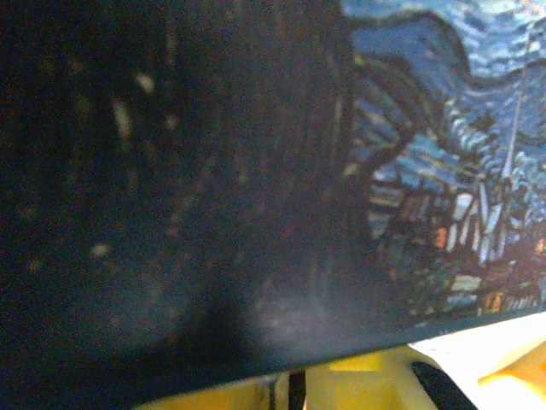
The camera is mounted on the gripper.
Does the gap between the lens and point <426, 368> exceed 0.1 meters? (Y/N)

N.

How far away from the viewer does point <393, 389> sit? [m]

0.059 meters.

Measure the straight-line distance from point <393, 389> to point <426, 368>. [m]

0.008 meters.

